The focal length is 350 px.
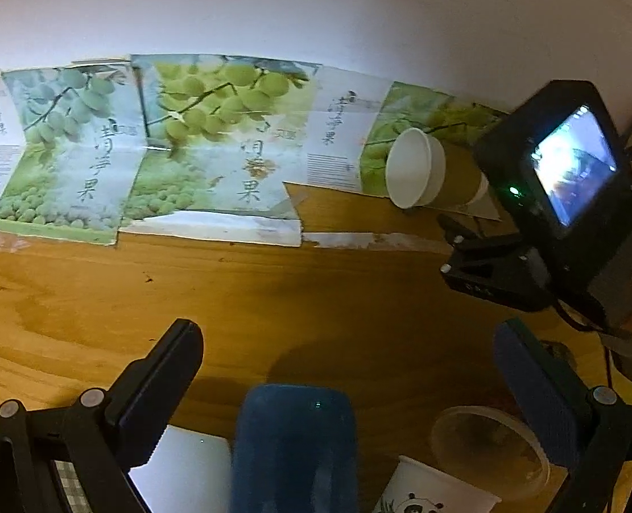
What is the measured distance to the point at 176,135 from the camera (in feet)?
0.97

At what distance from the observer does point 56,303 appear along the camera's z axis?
213mm

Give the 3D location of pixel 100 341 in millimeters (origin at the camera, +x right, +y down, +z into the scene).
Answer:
(-154, 64, 211)

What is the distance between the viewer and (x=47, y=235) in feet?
0.77

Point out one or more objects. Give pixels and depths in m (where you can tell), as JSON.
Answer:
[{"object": "blue cup", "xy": [296, 468], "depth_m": 0.153}, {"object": "clear plastic cup", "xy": [492, 451]}]

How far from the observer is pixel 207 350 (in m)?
0.23

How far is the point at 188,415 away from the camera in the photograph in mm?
203

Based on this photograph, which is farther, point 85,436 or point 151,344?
point 151,344

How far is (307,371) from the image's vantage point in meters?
0.23

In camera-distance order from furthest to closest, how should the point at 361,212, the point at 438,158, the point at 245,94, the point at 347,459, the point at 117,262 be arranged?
the point at 361,212, the point at 438,158, the point at 245,94, the point at 117,262, the point at 347,459

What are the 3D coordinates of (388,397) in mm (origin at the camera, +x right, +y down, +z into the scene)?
(50, 103, 235)

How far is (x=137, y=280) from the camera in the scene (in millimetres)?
240

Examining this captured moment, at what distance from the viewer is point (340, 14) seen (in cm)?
20.4

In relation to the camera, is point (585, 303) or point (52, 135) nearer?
point (585, 303)

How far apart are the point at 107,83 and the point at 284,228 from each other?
20.2 cm

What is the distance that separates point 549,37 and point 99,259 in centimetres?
41.5

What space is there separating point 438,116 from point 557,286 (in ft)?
0.65

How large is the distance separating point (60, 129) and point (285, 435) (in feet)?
1.11
